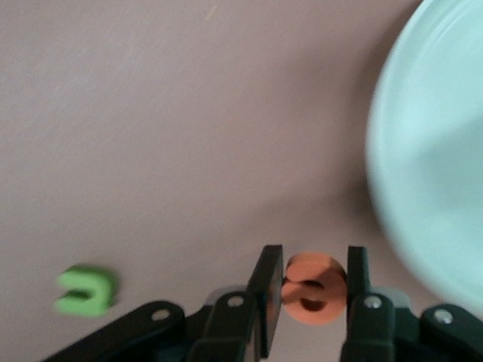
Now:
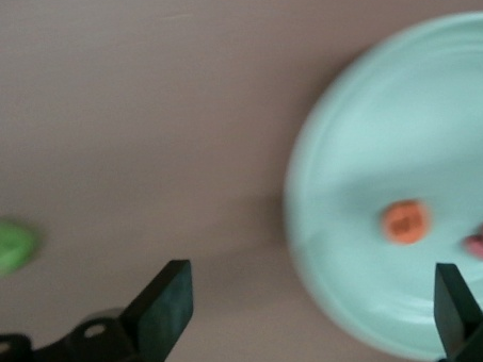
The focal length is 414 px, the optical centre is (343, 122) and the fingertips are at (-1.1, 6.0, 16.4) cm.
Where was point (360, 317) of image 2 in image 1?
[478, 292]
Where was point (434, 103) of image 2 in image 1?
out of view
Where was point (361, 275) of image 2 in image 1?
[459, 246]
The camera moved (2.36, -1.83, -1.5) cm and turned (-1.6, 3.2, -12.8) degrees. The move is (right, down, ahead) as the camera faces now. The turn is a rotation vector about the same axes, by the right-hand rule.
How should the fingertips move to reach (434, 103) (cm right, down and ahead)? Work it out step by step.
Same point in image 1: out of view, so can't triangulate
Estimated depth ≈ 22.6 cm
Right of the camera = (x - centre x) * depth / focal length = (434 - 343) * 22.6 / 414 = 5.0 cm
Down from the camera = (y - centre y) * depth / focal length = (103 - 122) * 22.6 / 414 = -1.0 cm
Offset = (right, down, depth) - fingertips = (5.0, -1.0, 22.6) - (-1.1, 6.0, 16.4) = (6.1, -7.0, 6.2) cm
Between the fingers? no
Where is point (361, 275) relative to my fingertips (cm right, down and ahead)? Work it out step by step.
Same point in image 1: (459, 246)
Lens distortion: small
Without the rotation = (459, 246) rotated by (1.6, -3.2, 12.8) degrees = (405, 252)
Parallax in x = 405 - 361 = 44 px
Pixels from centre = 405 - 343 = 62 px
Depth = (focal length * move right - pixels from centre * move ahead) / parallax = (414 * 2.36 - 62 * (-1.5)) / 44 = (977.04 - (-93)) / 44 = 1070.04 / 44 = 24.3 cm
Right of the camera = (x - centre x) * depth / focal length = (361 - 343) * 24.3 / 414 = 1.1 cm
Down from the camera = (y - centre y) * depth / focal length = (275 - 122) * 24.3 / 414 = 9.0 cm
Offset = (right, down, depth) - fingertips = (1.1, 9.0, 24.3) - (-1.1, 6.0, 16.4) = (2.2, 3.0, 7.9) cm
Between the fingers? no
